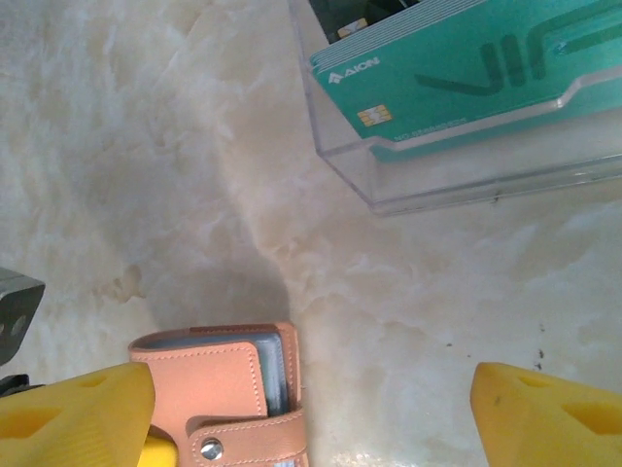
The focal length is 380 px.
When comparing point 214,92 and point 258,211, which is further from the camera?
point 214,92

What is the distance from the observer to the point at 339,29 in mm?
136

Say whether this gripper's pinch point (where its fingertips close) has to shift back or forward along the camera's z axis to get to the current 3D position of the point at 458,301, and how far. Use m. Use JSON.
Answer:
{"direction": "forward", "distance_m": 0.060}

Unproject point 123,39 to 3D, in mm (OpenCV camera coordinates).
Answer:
(-151, -160, 305)

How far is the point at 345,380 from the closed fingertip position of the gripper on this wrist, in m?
0.095

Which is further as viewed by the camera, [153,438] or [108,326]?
[108,326]

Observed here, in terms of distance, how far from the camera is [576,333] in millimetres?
130

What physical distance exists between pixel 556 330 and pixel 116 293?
0.293 metres

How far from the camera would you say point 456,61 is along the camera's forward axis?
11.4 cm

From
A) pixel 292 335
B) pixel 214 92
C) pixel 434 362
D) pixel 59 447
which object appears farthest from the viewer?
pixel 214 92

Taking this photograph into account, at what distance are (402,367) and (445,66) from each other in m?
0.119

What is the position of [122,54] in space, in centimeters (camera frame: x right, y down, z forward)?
(-15.2, -14.7, 30.5)

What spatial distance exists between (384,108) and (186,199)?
0.162m

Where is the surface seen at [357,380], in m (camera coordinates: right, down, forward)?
(0.021, 0.067, 0.177)

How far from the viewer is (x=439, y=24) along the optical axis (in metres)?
0.105

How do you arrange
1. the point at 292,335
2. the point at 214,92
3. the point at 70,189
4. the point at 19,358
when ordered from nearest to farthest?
the point at 292,335, the point at 214,92, the point at 70,189, the point at 19,358

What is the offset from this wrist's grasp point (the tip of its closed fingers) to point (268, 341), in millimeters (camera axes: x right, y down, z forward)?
(-19, 10, 73)

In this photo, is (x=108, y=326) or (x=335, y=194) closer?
(x=335, y=194)

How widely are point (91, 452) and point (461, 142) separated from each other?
0.147 meters

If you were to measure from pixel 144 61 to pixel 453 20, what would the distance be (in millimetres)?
258

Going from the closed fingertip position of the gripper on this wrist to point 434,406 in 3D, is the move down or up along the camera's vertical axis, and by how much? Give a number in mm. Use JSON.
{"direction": "down", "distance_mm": 34}

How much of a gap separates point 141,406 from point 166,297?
185 mm

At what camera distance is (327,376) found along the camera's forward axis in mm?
187

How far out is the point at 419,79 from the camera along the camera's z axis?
0.401 feet

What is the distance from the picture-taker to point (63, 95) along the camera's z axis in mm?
366

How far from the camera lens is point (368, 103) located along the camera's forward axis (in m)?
0.135

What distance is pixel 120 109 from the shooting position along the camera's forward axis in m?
0.305
